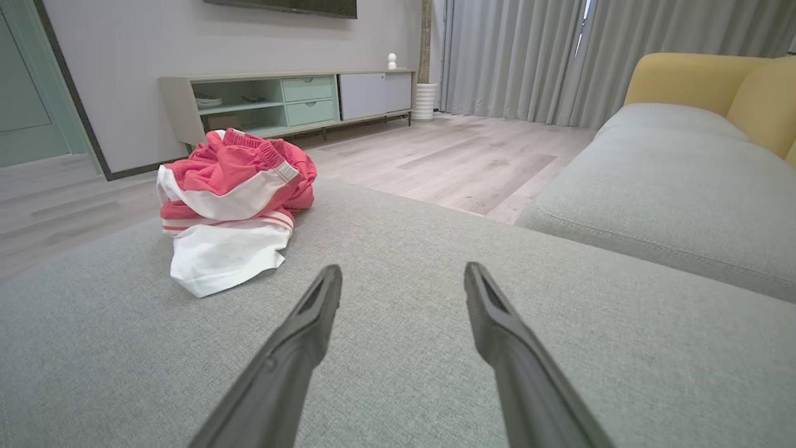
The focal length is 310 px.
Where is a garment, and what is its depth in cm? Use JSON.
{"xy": [233, 190], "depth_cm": 28.8}
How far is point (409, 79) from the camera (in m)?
2.843
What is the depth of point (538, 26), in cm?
300.1
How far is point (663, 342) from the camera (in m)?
0.214
